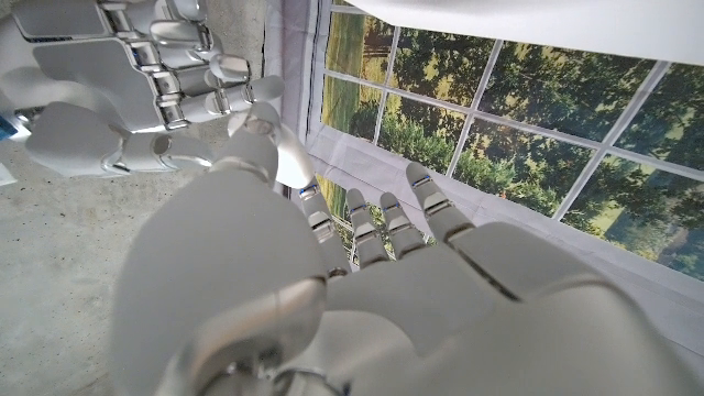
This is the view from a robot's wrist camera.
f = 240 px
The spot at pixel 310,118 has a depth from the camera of 733 millimetres.
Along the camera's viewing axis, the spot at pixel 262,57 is 799 millimetres out.
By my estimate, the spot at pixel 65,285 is 732 millimetres from the camera.
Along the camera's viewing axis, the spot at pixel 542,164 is 424 millimetres out.
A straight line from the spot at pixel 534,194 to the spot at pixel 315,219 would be 467 millimetres long.
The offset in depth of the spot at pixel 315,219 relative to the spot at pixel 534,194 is -297 millimetres.
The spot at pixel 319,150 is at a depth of 750 millimetres.
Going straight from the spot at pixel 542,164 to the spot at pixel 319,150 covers 541 millimetres.
